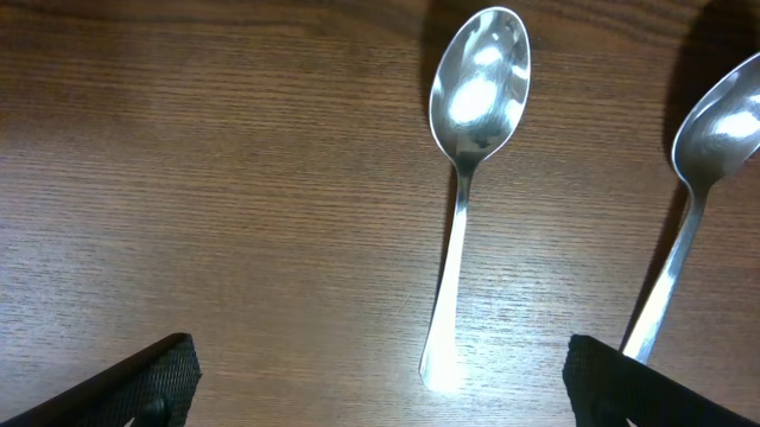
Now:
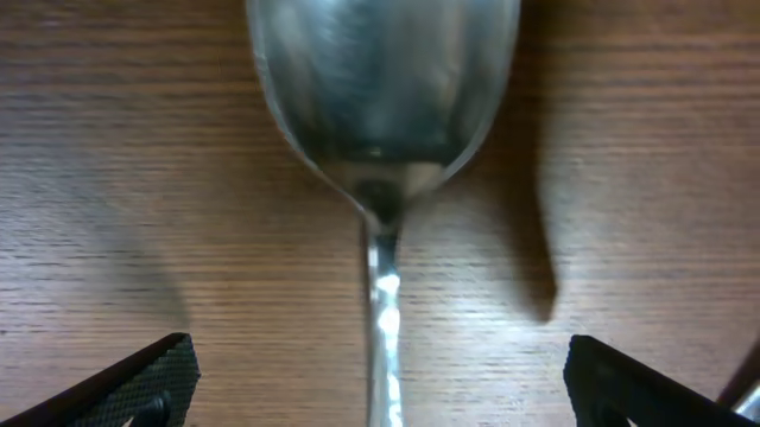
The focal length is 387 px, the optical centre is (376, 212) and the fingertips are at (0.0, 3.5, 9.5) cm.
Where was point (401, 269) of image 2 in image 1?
[469, 203]
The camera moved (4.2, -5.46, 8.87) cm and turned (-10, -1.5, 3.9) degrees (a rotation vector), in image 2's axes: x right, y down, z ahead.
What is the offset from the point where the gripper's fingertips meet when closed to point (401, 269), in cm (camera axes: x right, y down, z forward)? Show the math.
In image 1: (469, 203)
Lens distortion: small
Corrected for the turn = (469, 203) rotated by (10, 1.5, -3.9) degrees = (479, 127)
Shift in y = 127 − 269 = -142 px
Pixels from centre = 127 − 212 = -85 px
Depth = (focal length × move down − pixels from centre × move ahead) / shift = (387 × (-5.46) − (-85) × 8.87) / (-142) = (-2113.02 − (-753.95)) / (-142) = -1359.07 / (-142) = 9.6 cm
Right of the camera = (x − centre x) × depth / focal length = (401 − 376) × 9.6 / 387 = 0.6 cm
Down from the camera = (y − centre y) × depth / focal length = (269 − 212) × 9.6 / 387 = 1.4 cm
From the fingertips = (right, down, depth) − fingertips = (0.6, 1.4, 9.6) − (0.0, 3.5, 9.5) = (0.6, -2.1, 0.1) cm
Is that point where the fingertips would close? no
